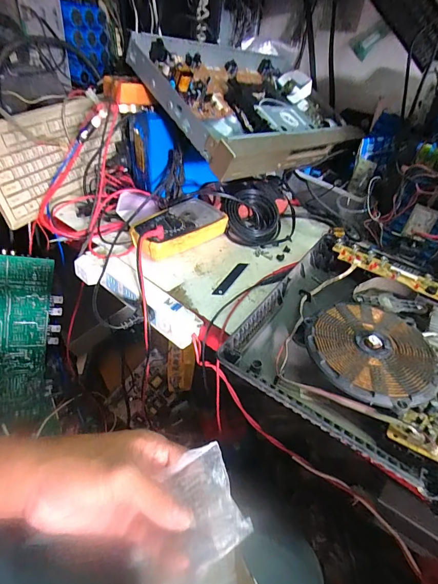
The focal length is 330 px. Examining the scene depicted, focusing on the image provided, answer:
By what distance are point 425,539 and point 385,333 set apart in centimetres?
34.2

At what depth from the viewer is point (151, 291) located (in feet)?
1.587

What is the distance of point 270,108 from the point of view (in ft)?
1.858

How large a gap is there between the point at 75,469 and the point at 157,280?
291mm

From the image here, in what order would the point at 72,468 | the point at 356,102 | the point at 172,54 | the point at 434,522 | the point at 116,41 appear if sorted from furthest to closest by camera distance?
the point at 116,41, the point at 356,102, the point at 172,54, the point at 434,522, the point at 72,468

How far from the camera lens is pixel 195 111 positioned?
0.516 metres

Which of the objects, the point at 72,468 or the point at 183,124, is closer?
the point at 72,468

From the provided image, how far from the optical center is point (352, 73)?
0.708 metres

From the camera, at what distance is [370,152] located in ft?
1.948

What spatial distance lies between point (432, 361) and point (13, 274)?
2.236 ft

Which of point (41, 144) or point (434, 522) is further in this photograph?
point (41, 144)

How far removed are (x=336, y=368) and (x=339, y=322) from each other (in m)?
0.072

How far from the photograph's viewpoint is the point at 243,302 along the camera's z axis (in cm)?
48.1

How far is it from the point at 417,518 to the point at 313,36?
2.993 ft

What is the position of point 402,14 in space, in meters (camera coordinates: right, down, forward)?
(0.346, -0.523, 0.626)

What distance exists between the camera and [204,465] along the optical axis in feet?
0.988

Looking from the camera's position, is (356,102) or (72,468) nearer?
(72,468)

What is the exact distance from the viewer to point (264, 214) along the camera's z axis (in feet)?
2.172

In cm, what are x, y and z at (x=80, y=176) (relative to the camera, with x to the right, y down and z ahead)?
(-26.9, -22.3, 64.5)

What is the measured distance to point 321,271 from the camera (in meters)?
0.527

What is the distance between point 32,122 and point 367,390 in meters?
0.633

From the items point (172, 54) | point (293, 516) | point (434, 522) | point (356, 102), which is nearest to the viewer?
point (434, 522)

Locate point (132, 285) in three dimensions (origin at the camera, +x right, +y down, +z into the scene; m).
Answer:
(-0.131, -0.010, 0.501)
